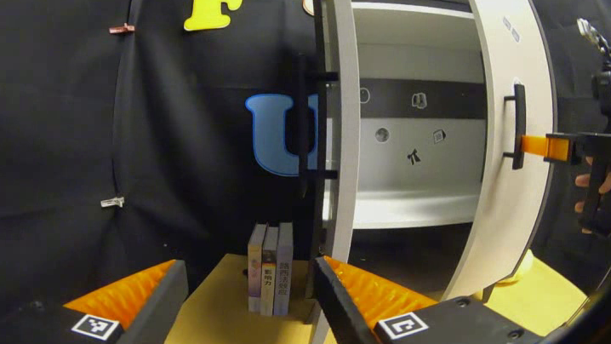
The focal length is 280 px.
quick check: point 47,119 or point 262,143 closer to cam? point 47,119
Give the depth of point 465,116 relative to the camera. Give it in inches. 28
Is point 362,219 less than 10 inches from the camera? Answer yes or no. No
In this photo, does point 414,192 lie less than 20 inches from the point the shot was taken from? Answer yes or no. No
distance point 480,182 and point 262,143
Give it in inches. 30
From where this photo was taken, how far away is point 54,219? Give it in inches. 20
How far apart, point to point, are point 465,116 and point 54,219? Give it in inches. 49
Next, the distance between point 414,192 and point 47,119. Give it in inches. 40
